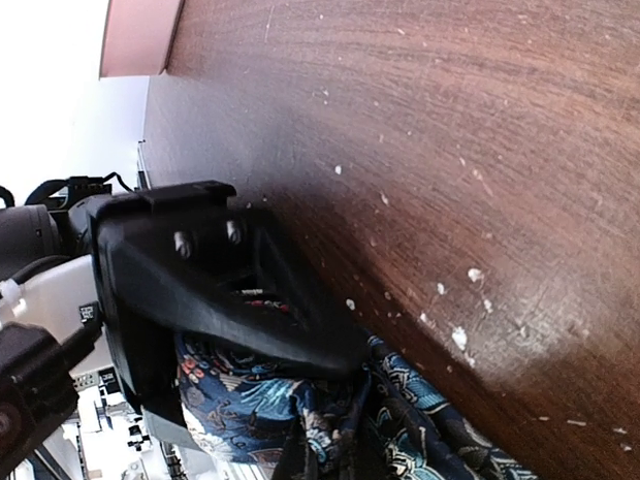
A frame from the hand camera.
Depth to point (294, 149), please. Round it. 13 centimetres.
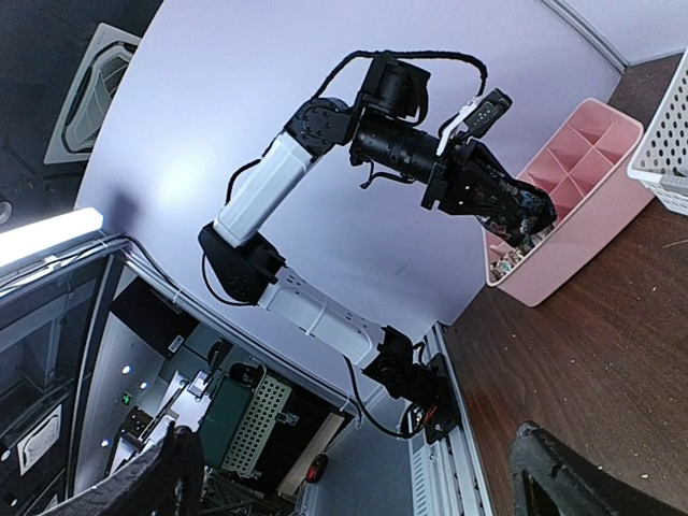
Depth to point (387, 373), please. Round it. 55 centimetres.
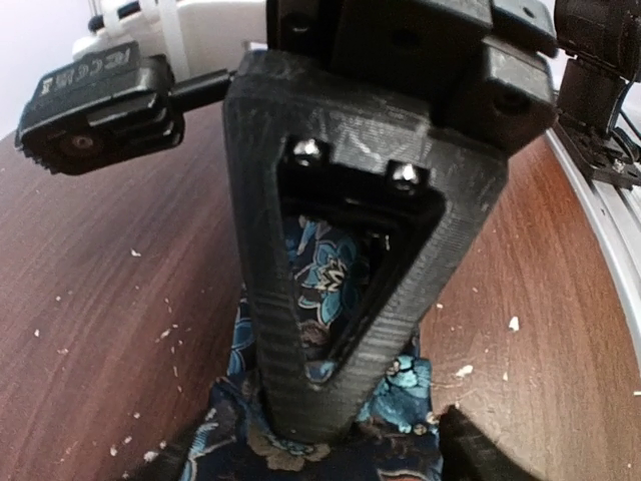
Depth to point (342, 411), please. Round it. 7 centimetres.
